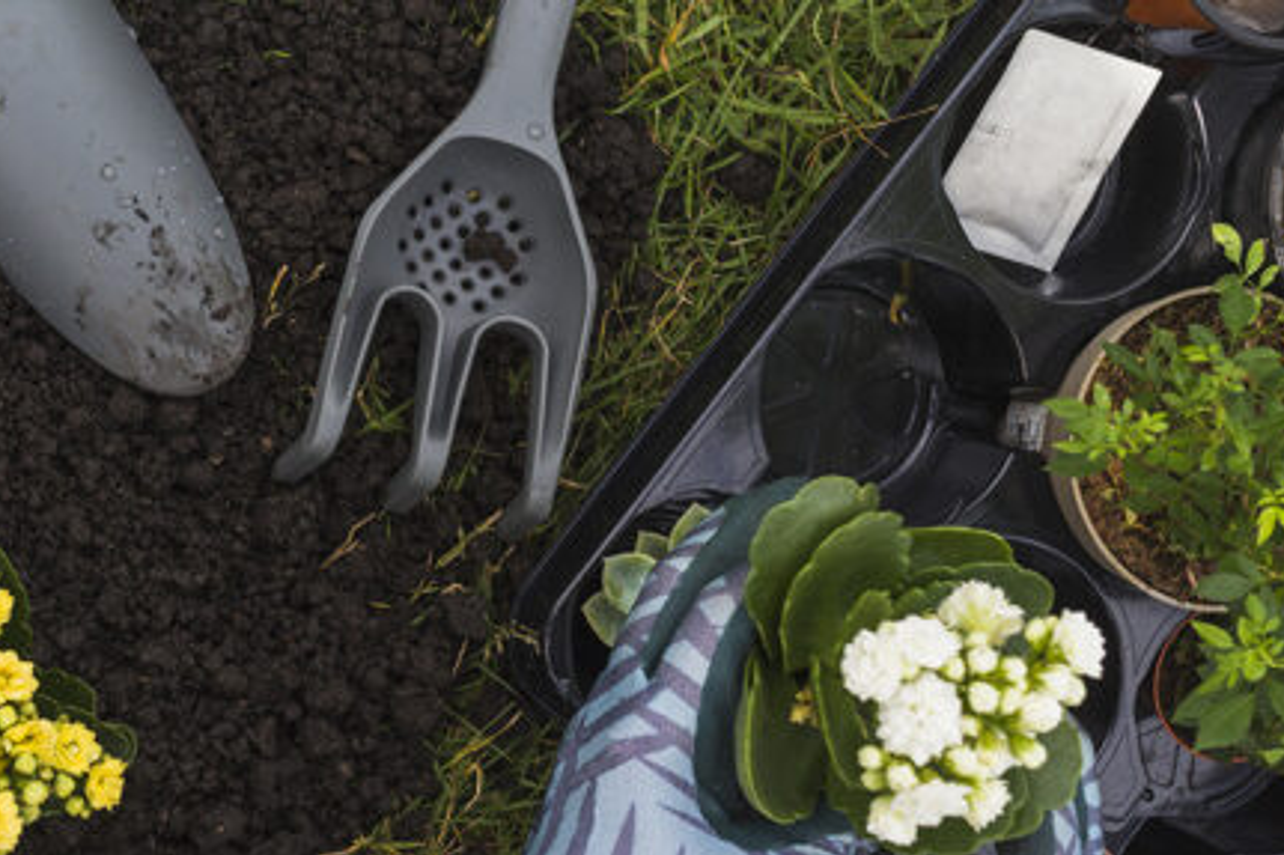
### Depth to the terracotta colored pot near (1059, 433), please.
0.744 m or so.

